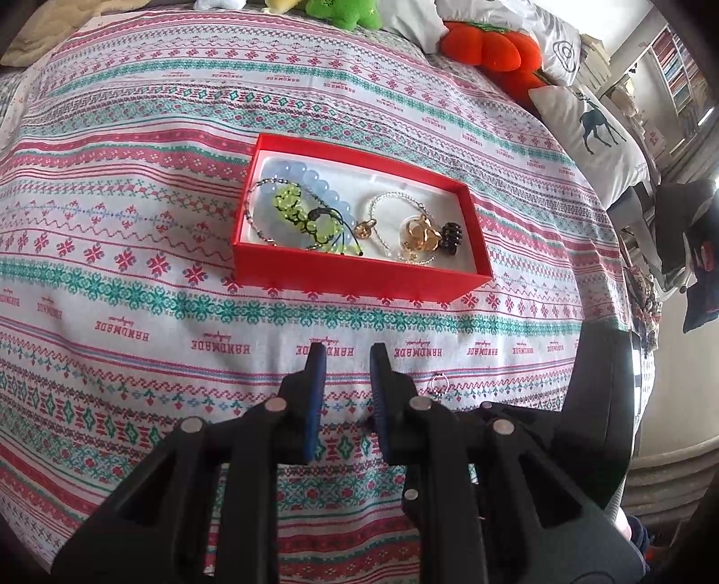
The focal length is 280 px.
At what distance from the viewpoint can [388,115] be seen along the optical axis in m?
0.30

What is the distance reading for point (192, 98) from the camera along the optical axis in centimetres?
20.0

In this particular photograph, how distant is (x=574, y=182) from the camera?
1.139 feet

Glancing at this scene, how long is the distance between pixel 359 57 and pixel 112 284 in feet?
1.30

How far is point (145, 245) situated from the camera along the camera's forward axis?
0.15m

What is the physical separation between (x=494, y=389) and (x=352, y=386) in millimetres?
144

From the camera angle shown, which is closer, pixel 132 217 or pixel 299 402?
pixel 299 402

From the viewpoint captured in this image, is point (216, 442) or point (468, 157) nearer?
point (216, 442)

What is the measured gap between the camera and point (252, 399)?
0.15 m

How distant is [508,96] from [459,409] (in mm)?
832

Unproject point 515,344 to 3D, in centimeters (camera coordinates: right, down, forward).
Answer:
(17.2, 6.3, 24.0)

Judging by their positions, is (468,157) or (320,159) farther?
(468,157)

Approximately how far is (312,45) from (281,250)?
0.34 metres

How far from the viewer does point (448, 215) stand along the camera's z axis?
21.7 centimetres

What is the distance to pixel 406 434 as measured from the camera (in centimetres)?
6.8

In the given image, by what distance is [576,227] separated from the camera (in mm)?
362

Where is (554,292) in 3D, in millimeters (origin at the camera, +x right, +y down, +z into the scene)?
(281, 13, 298)
